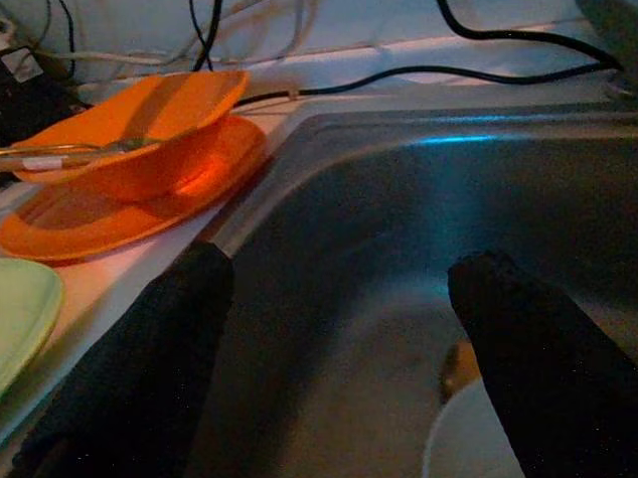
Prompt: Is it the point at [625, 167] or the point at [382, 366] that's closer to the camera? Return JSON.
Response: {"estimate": "point at [625, 167]"}

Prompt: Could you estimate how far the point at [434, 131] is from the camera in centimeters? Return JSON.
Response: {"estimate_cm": 31.9}

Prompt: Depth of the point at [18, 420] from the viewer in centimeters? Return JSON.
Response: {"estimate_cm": 19.3}

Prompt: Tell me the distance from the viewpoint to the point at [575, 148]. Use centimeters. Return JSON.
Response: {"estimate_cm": 27.5}

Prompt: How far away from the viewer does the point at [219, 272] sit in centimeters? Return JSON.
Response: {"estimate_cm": 9.1}

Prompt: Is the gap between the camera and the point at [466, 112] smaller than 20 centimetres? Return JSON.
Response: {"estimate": false}

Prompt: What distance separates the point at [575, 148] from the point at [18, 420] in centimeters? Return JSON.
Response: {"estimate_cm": 36.1}

